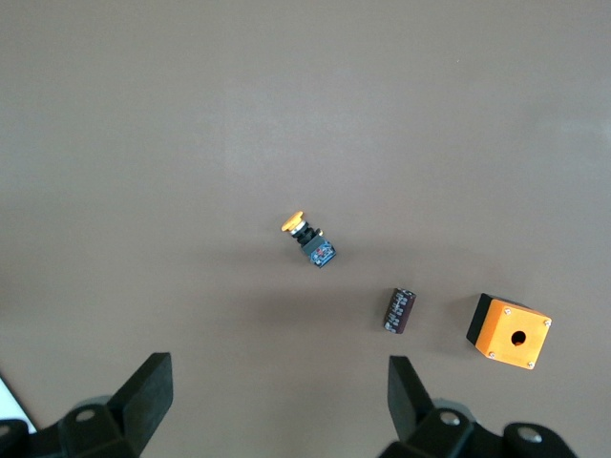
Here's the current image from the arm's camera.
Along the viewing direction, how far away is the surface at <165, 251>? Round it.
Answer: Approximately 54cm.
Find the real distance, not the image one, between the surface at <531, 135> and the surface at <300, 286>. Round it.
Answer: Approximately 40cm.
Estimate how far the surface at <78, 392> lies from the surface at <235, 434> in the physical scene. Round it.
Answer: Approximately 25cm.
depth of the surface at <531, 135>
Round it.
Answer: Approximately 53cm.
I'd like the distance from the camera to the surface at <323, 239>. Round it.
Answer: Approximately 51cm.
Tell me how far into the scene the surface at <235, 434> sits, measured from the camera. Round it.
Answer: Approximately 58cm.
